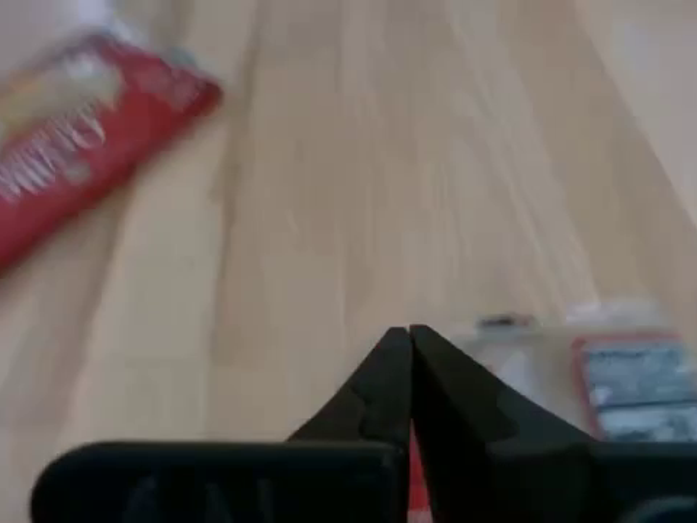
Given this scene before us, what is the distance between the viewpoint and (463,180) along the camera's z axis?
0.652 ft

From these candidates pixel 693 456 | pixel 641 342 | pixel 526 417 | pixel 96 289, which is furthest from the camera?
pixel 96 289

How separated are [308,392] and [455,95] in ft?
0.531

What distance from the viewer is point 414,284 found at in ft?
0.564

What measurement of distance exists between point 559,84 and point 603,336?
137mm

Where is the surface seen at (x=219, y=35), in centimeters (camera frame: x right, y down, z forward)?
(-7.5, -13.2, 27.6)

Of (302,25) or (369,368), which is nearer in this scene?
(369,368)

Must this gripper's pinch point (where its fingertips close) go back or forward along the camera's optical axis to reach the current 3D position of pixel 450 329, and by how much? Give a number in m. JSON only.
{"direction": "forward", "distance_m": 0.052}

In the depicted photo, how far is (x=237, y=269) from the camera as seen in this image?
0.181m

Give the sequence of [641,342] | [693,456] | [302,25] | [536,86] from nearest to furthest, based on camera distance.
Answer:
[693,456], [641,342], [536,86], [302,25]

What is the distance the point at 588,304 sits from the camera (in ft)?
0.533

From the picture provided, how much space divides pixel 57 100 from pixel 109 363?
14.3 cm

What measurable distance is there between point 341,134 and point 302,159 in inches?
0.92

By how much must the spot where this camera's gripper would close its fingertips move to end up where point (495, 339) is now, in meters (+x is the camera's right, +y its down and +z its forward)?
(0.037, 0.007, 0.049)

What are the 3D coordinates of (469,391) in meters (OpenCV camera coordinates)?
(0.019, 0.020, 0.071)

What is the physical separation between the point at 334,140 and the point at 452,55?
0.088 metres

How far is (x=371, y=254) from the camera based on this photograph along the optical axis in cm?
18.1

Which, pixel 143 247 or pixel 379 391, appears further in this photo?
pixel 143 247

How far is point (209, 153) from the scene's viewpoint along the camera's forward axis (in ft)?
0.720

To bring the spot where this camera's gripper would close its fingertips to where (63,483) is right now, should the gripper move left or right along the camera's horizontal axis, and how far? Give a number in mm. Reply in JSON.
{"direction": "left", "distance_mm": 35}

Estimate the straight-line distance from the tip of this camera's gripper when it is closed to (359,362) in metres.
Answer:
0.051

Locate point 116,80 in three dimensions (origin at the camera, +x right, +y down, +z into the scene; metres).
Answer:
(-0.116, -0.090, 0.236)

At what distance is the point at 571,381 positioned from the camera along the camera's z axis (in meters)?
0.148

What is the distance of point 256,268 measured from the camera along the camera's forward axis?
0.181 meters

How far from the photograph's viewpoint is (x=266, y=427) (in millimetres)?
147

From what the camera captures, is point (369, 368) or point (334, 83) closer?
point (369, 368)
